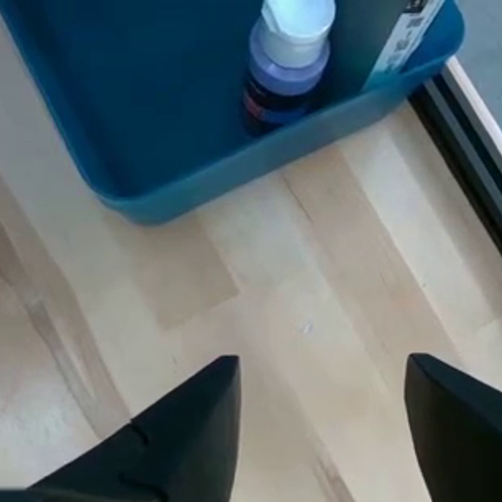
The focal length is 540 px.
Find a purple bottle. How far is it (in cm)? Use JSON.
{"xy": [289, 35], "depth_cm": 19.5}
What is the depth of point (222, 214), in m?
0.282
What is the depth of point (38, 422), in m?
0.252
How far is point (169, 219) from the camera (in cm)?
27.3
